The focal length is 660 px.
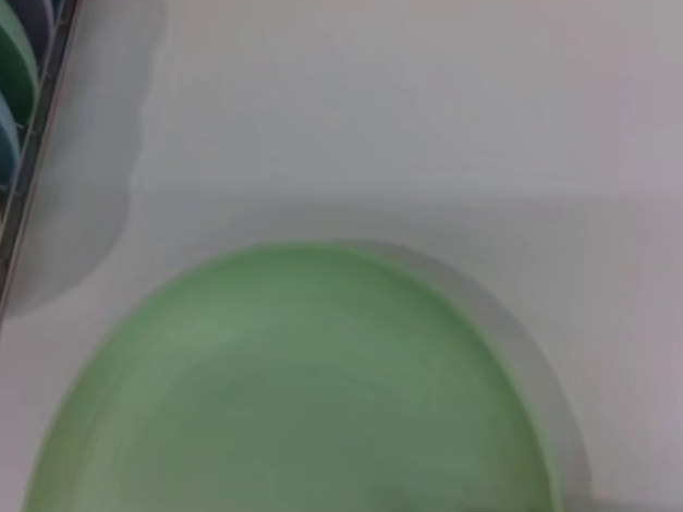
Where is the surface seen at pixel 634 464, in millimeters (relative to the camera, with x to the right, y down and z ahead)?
(88, 63, 199)

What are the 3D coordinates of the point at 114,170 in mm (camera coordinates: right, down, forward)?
(-113, -43, 333)

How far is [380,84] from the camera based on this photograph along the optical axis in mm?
287

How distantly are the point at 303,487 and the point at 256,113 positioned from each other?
16.8 centimetres

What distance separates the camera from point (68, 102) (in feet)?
1.20

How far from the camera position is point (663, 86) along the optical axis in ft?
0.78

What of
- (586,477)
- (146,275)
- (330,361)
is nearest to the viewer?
(586,477)

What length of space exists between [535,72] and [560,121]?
0.082ft

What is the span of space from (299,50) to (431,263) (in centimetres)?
13.1

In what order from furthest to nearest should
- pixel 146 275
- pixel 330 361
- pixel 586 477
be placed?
pixel 146 275 > pixel 330 361 > pixel 586 477

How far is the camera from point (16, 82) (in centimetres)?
31.7

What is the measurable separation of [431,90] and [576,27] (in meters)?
0.06

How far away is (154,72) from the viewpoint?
347mm

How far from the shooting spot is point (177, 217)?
30.6 centimetres

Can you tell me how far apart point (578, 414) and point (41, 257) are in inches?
10.19

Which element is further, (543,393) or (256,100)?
(256,100)

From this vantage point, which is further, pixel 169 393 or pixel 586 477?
pixel 169 393

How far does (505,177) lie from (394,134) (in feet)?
0.17

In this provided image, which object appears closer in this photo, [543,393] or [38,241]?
[543,393]

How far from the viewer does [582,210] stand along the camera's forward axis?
9.16 inches

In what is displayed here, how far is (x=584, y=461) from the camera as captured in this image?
0.20m

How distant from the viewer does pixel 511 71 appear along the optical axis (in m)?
0.26

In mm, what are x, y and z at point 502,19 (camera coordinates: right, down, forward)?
(67, -98, 274)
